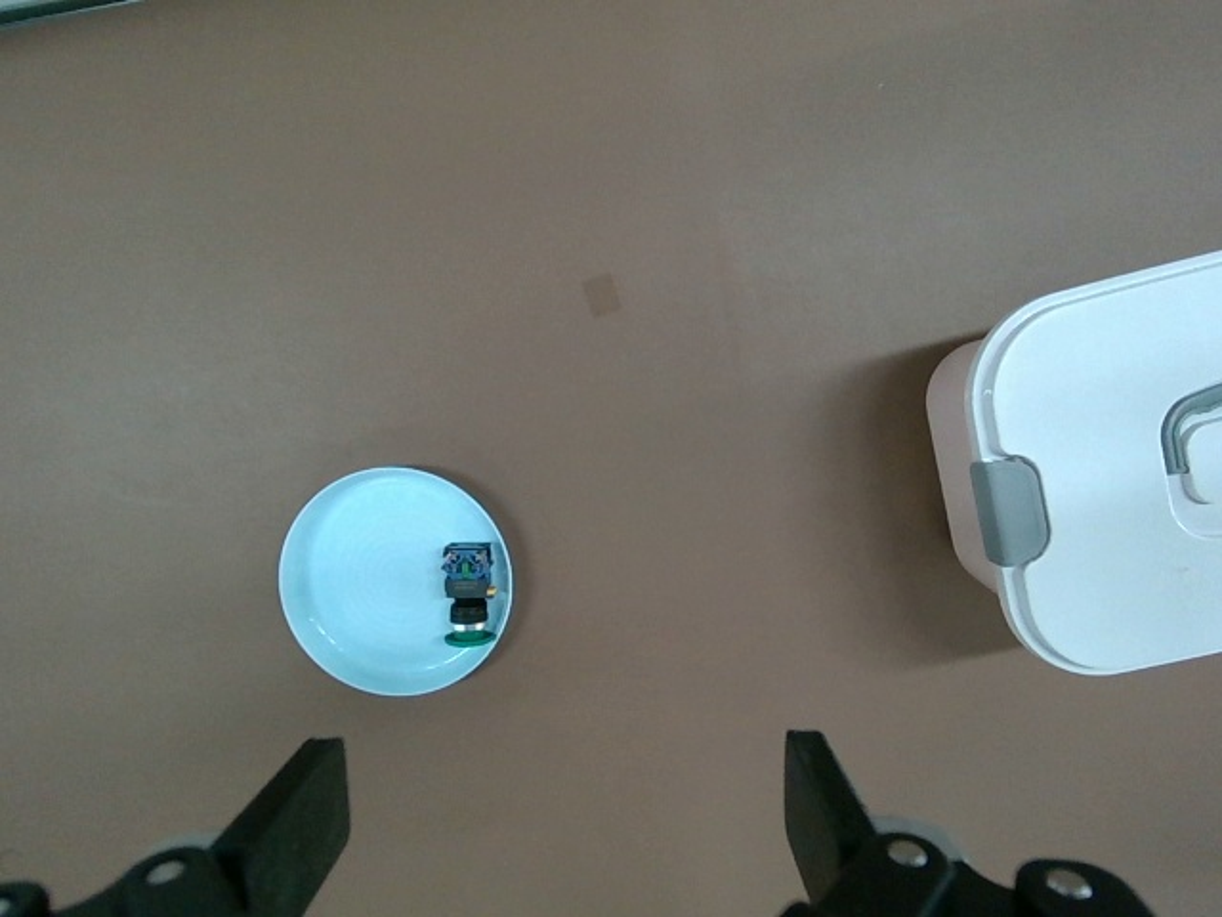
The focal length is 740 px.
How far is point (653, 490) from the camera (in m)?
0.59
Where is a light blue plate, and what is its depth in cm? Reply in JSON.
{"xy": [363, 581], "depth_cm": 59.6}
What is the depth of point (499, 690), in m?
0.61
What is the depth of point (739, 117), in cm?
55.9
